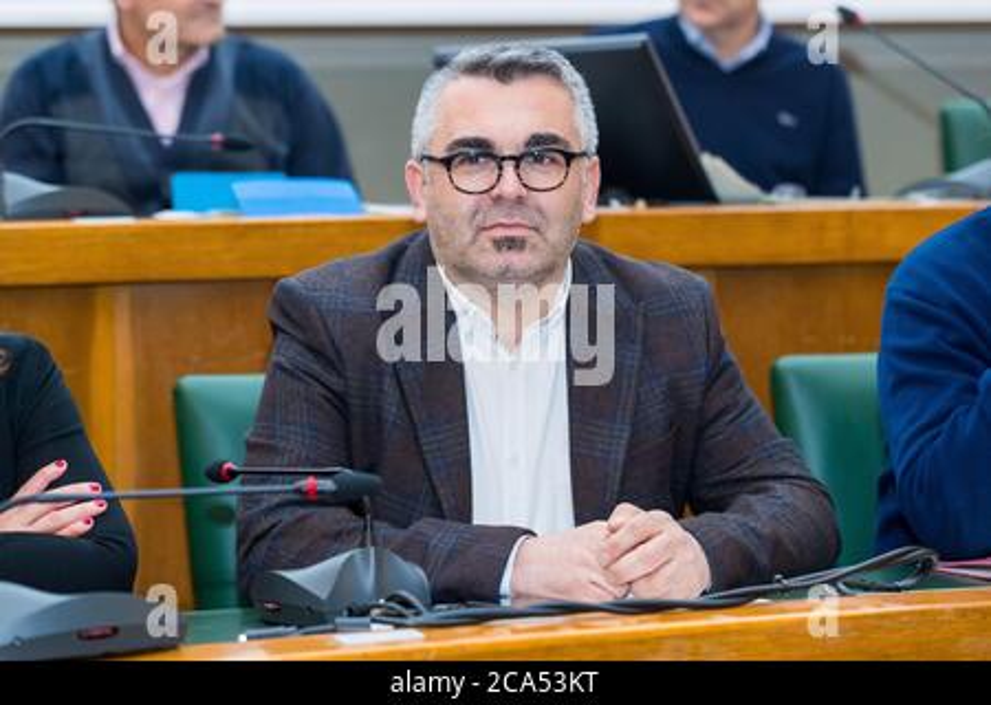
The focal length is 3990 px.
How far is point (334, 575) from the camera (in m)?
4.143
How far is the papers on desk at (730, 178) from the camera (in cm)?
799.1
